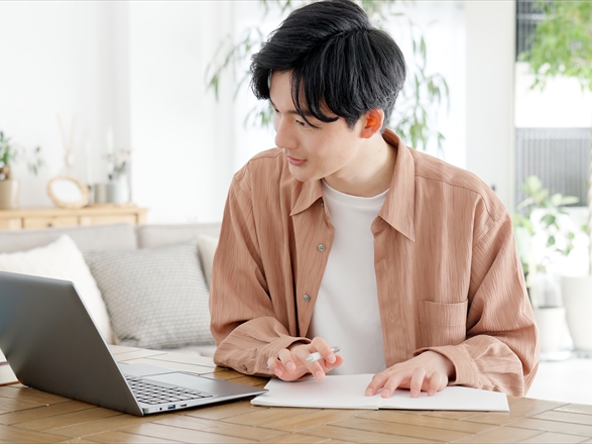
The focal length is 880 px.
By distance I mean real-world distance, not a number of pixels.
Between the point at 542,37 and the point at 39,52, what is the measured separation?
297 cm

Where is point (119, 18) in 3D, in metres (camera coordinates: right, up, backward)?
(-1.12, 1.29, -5.54)

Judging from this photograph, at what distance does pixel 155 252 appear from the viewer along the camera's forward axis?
11.9 ft

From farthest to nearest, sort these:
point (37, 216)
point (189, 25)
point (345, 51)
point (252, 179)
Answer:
1. point (189, 25)
2. point (37, 216)
3. point (252, 179)
4. point (345, 51)

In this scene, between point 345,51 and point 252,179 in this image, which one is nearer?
point 345,51

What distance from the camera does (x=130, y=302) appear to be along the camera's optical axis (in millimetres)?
3385

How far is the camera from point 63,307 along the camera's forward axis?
1.06 meters

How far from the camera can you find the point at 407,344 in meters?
1.52

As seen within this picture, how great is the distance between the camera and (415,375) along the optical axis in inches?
46.4

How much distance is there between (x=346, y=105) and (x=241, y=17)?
173 inches

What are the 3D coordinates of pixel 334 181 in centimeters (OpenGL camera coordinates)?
(7, 7, -159)

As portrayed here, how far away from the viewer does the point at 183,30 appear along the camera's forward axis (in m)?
5.57

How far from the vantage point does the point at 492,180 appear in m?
5.48

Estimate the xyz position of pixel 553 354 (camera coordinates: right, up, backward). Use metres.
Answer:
(1.40, -0.72, -4.82)

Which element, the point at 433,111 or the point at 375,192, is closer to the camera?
the point at 375,192

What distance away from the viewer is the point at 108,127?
18.3ft

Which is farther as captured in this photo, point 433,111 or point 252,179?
point 433,111

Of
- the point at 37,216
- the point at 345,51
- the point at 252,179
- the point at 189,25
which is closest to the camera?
the point at 345,51

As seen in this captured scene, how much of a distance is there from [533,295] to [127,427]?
4.17m

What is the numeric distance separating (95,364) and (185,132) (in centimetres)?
463

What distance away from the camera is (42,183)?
532 cm

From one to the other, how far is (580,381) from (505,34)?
223cm

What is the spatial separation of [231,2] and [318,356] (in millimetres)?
4690
